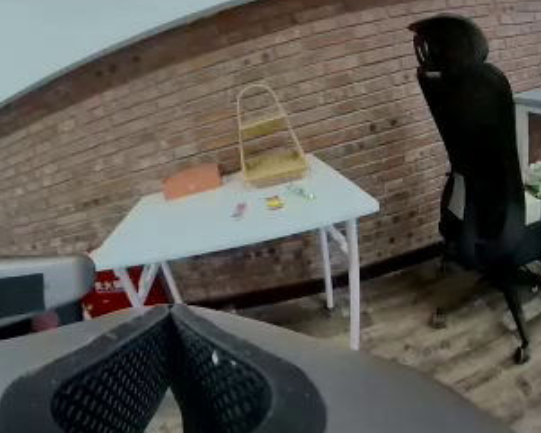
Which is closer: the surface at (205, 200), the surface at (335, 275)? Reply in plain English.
The surface at (205, 200), it seems.
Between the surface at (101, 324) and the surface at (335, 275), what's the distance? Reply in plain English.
I get 148.2 cm.
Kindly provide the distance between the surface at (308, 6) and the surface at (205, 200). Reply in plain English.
Looks like 90.1 cm.
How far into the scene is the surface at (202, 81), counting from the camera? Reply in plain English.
The depth is 102.5 cm.
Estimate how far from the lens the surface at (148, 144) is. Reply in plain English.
That's 109.5 cm.
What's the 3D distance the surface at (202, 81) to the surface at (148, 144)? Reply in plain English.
Somewhere around 37.3 cm.
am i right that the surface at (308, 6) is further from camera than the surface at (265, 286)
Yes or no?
no
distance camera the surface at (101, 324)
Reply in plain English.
About 8.7 cm from the camera.
